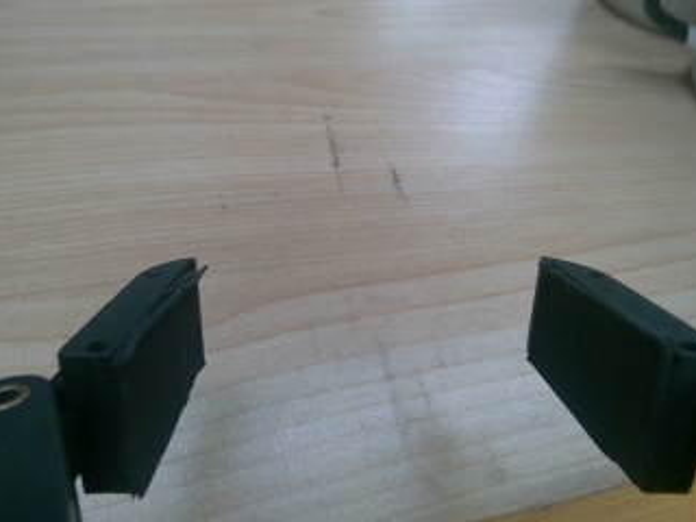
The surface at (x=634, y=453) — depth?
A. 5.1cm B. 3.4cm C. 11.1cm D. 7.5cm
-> D
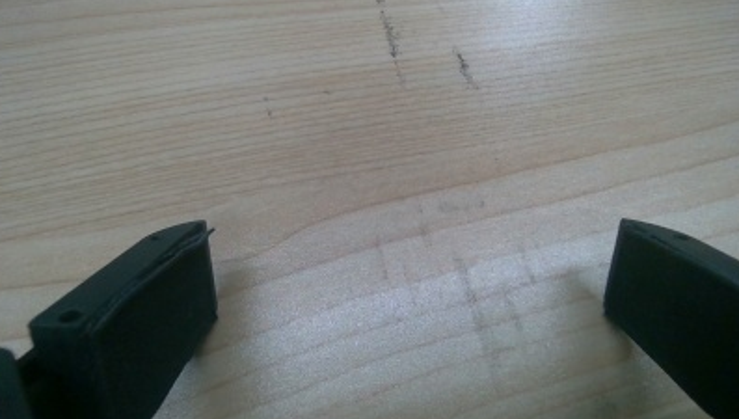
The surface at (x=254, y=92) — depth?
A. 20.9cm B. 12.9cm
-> B
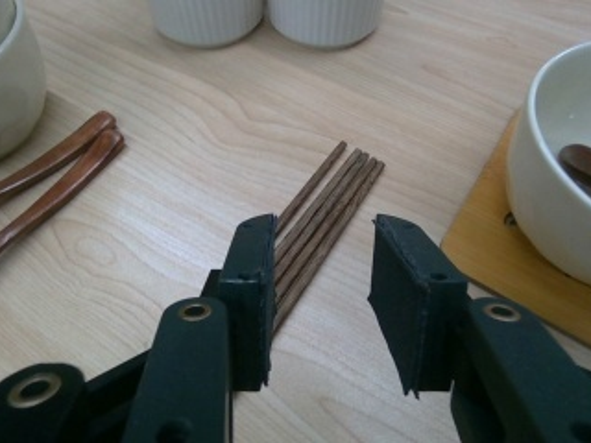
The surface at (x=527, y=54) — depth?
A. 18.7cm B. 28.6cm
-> B
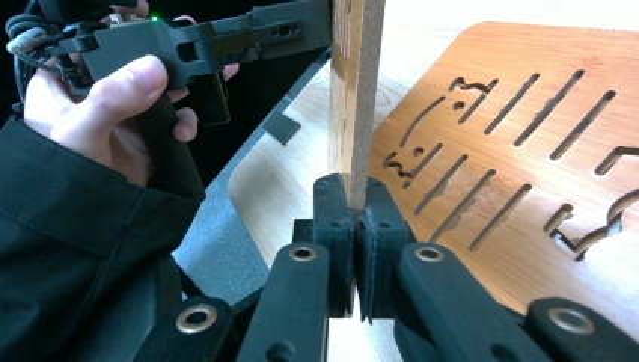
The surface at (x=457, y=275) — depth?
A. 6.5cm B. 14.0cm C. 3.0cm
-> A
